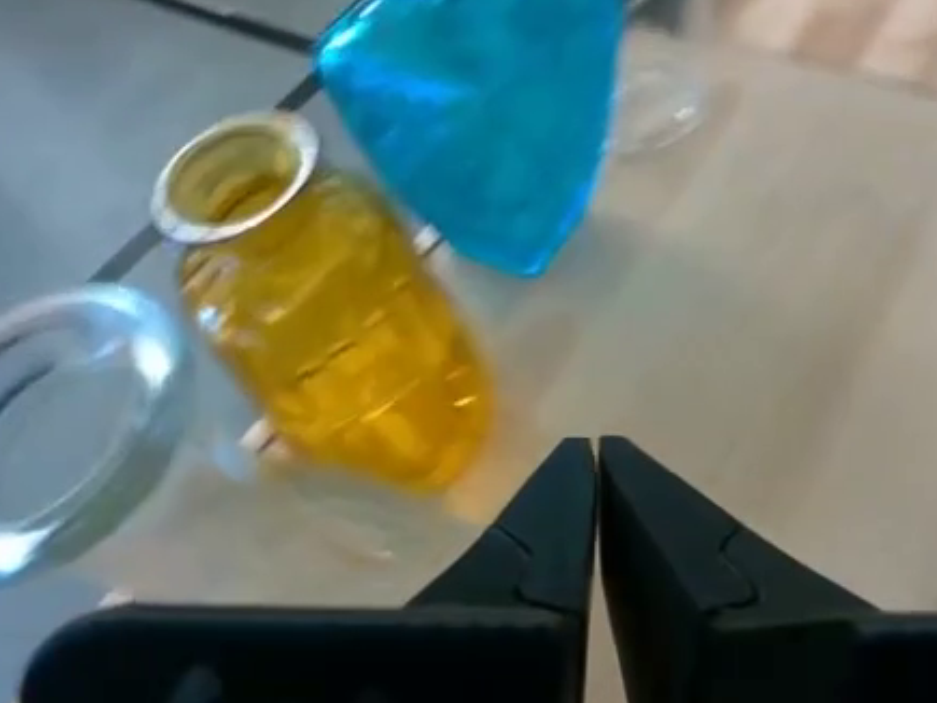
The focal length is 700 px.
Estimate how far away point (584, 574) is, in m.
0.064
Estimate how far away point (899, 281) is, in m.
0.231
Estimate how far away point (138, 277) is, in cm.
154.5
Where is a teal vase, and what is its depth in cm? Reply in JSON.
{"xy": [468, 54], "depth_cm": 17.7}
